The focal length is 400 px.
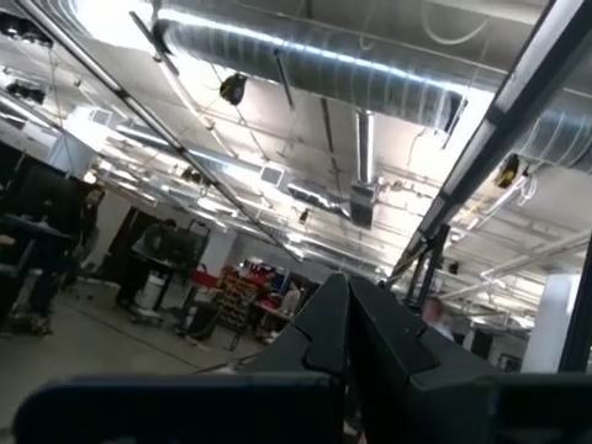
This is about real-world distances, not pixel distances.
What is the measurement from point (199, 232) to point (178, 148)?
1.197m

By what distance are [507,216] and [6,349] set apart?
5.038 meters

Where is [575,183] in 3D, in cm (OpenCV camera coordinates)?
(255.2, -35.6, 348.5)

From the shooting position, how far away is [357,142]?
4.121 meters

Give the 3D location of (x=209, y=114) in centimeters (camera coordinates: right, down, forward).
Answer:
(-103.9, -130.2, 488.3)

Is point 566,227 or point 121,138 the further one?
point 121,138

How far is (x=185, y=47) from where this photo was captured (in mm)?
3024

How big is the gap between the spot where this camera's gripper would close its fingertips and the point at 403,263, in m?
4.929

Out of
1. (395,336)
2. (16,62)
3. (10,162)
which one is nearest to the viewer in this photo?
(395,336)

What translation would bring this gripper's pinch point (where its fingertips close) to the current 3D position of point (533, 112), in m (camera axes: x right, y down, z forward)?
(1.078, -0.523, 1.665)

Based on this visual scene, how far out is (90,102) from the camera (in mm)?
5838

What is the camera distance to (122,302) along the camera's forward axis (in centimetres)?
558.7

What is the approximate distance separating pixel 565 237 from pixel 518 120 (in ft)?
10.517

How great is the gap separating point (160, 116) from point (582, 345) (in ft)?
18.029

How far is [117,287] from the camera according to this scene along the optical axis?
5644 mm

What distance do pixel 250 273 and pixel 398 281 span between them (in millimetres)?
2007

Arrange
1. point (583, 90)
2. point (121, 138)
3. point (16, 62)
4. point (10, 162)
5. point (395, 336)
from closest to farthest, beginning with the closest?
point (395, 336) < point (583, 90) < point (10, 162) < point (16, 62) < point (121, 138)

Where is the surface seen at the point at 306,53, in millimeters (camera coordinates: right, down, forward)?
(73, -1114, 2643)

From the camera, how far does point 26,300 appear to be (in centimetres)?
409.7

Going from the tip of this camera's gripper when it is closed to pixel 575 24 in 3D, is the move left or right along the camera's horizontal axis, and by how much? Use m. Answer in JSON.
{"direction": "right", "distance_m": 0.930}

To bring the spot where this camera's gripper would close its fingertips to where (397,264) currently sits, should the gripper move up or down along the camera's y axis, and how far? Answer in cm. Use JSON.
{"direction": "down", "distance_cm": 54.1}

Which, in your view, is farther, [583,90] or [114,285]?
[114,285]

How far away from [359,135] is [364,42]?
130.5 cm

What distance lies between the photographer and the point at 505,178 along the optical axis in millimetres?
3732

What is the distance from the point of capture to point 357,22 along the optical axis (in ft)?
8.699

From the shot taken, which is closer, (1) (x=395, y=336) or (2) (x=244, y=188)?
(1) (x=395, y=336)

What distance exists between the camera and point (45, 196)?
4224 mm
